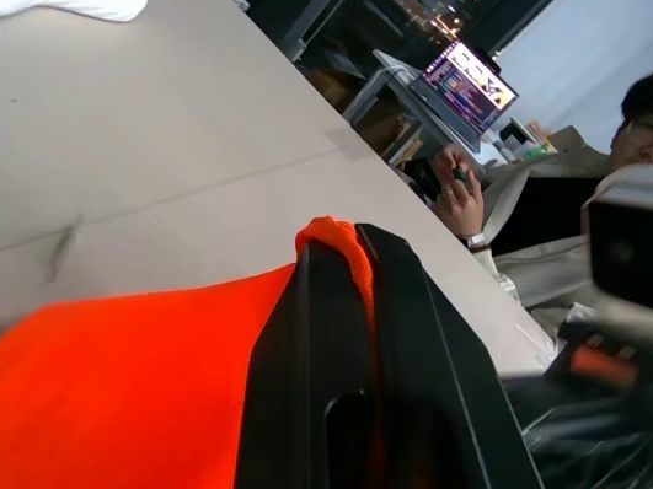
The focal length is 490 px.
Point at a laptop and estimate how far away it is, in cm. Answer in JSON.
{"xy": [459, 87], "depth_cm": 152.5}
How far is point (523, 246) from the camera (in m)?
0.934
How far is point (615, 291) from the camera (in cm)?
15.7
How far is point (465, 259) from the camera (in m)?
0.670
